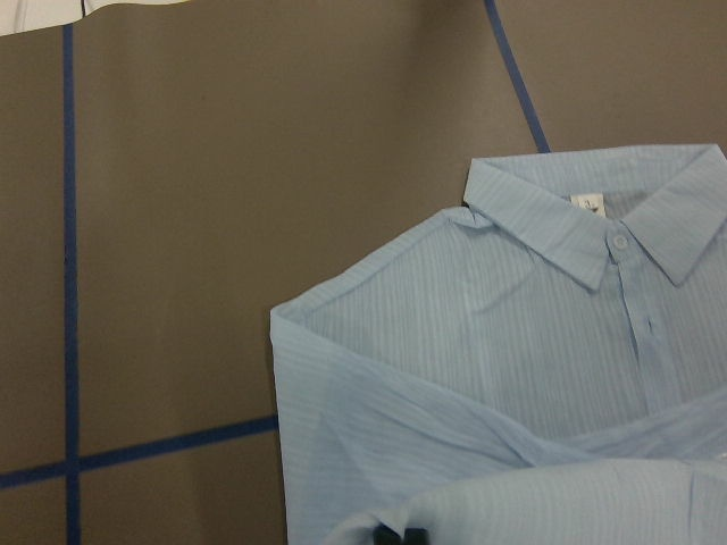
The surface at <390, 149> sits 45.0 cm from the camera.
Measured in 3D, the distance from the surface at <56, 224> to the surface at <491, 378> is 36.6 cm.
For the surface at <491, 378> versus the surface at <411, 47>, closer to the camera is the surface at <491, 378>.
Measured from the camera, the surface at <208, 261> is 41.7 cm away.
